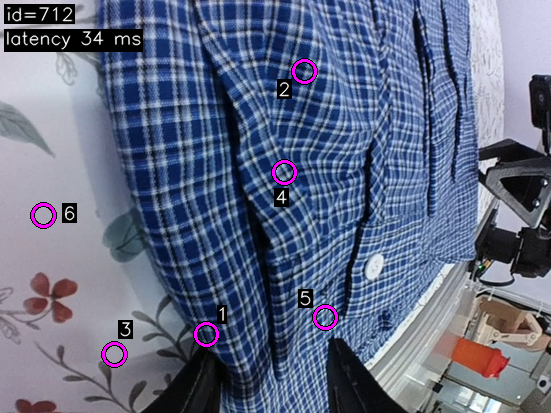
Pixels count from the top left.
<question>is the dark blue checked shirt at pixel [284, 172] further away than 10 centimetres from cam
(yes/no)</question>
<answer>no</answer>
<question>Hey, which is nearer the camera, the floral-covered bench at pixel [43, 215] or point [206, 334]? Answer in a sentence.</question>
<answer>It looks like the floral-covered bench at pixel [43, 215] is nearer.</answer>
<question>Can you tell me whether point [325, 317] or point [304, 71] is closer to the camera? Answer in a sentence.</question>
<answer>It's point [304, 71].</answer>
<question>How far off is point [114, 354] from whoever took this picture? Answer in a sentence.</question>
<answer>The camera is 7.1 centimetres from point [114, 354].</answer>
